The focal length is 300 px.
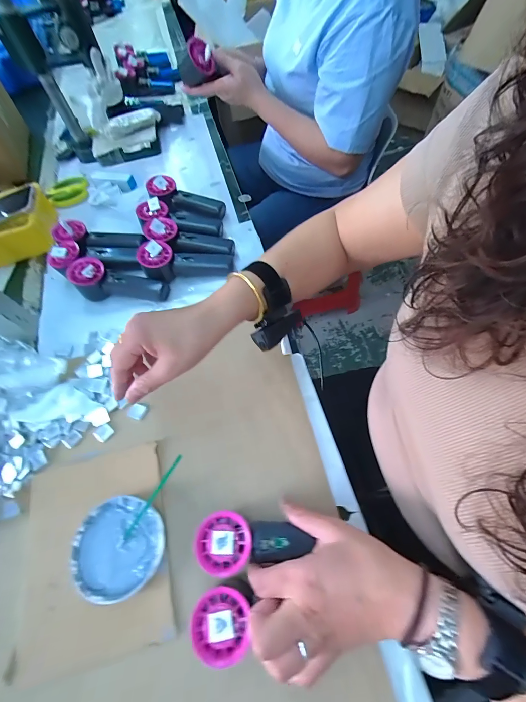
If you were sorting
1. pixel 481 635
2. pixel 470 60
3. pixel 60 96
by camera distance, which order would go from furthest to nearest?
pixel 470 60
pixel 60 96
pixel 481 635

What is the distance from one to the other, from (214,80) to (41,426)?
68.2cm

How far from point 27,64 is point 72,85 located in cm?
7.6

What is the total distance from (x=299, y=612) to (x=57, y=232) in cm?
64.7

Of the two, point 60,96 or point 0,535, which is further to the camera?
point 60,96

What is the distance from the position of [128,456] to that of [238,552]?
191 millimetres

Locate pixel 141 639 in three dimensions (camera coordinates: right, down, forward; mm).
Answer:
(-127, 302, 315)

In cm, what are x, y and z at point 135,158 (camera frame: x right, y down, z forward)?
(-31.0, -46.8, 73.4)

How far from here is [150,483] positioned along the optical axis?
1.268 ft

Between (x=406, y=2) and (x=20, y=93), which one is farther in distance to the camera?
(x=20, y=93)

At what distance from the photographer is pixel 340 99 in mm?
548

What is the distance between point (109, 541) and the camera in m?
0.35

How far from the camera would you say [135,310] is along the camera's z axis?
518 mm

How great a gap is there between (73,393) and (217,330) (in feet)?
0.88

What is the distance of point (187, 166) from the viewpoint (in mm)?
720

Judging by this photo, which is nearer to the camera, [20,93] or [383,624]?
[383,624]

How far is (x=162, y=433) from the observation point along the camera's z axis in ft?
1.36

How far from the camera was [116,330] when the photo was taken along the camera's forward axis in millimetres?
509

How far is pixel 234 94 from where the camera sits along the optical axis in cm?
60.6

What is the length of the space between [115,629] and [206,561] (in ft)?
0.43

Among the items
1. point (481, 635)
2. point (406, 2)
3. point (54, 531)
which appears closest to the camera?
point (481, 635)

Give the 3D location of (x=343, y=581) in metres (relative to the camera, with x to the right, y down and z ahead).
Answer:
(0.069, 0.197, 0.258)

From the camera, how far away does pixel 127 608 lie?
12.97 inches
